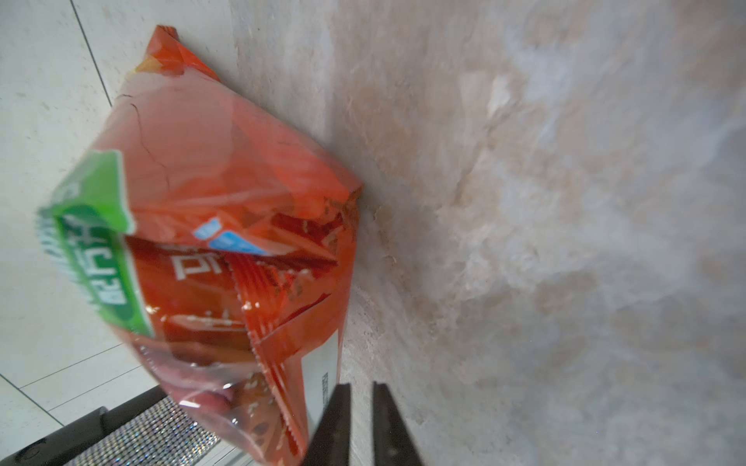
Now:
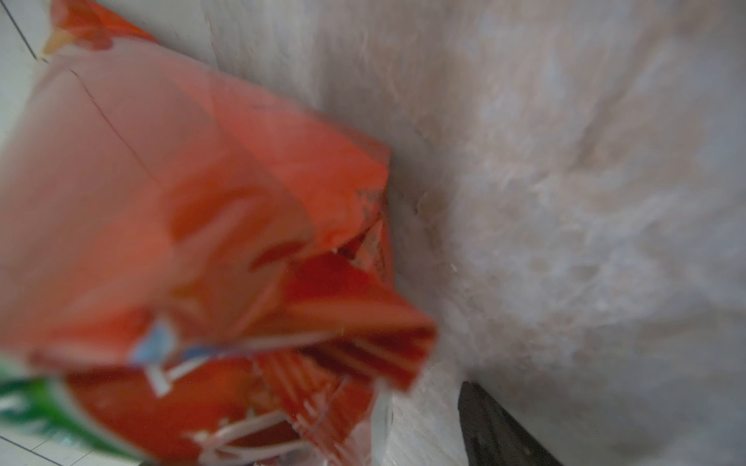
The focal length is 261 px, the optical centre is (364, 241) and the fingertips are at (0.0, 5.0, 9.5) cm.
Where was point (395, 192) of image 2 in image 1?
[362, 203]
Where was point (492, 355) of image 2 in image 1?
[415, 324]
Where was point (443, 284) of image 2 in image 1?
[388, 271]
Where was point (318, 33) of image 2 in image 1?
[321, 87]
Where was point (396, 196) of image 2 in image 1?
[363, 206]
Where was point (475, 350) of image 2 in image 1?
[405, 321]
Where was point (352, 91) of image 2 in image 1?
[340, 130]
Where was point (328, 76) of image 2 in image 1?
[324, 115]
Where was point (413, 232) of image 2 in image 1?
[372, 232]
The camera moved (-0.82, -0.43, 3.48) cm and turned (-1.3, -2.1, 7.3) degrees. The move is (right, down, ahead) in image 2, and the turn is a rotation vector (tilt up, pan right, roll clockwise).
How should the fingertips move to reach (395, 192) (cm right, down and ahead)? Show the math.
Match in image 1: (362, 203)
Lens distortion: small
Without the rotation = (362, 203) rotated by (1.3, 2.1, -7.3) degrees = (366, 197)
Shift in x = 366 - 395 = -29 px
Pixels from centre = 366 - 364 = 2 px
Depth = (focal length * move right - pixels from centre * move ahead) / shift = (261 * (-0.82) - 2 * 3.48) / (-29) = (-214.02 - 6.96) / (-29) = -220.98 / (-29) = 7.6 cm
Right of the camera = (x - centre x) * depth / focal length = (395 - 364) * 7.6 / 261 = 0.9 cm
Down from the camera = (y - centre y) * depth / focal length = (192 - 241) * 7.6 / 261 = -1.4 cm
From the fingertips = (right, down, depth) - fingertips = (0.9, -1.4, 7.6) - (0.0, 5.0, 9.5) = (0.9, -6.4, -1.9) cm
Between the fingers? no
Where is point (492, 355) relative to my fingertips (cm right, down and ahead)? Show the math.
Match in image 1: (415, 324)
Lens distortion: small
Without the rotation = (415, 324) rotated by (1.3, 2.1, -7.3) degrees = (434, 310)
Shift in x = 434 - 492 = -58 px
Pixels from centre = 434 - 364 = 70 px
Depth = (focal length * move right - pixels from centre * move ahead) / shift = (261 * (-0.82) - 70 * 3.48) / (-58) = (-214.02 - 243.6) / (-58) = -457.62 / (-58) = 7.9 cm
Right of the camera ~ 3.9 cm
Down from the camera ~ 3.2 cm
From the fingertips = (right, down, depth) - fingertips = (3.9, 3.2, 7.9) - (0.0, 5.0, 9.5) = (3.9, -1.8, -1.6) cm
Between the fingers? no
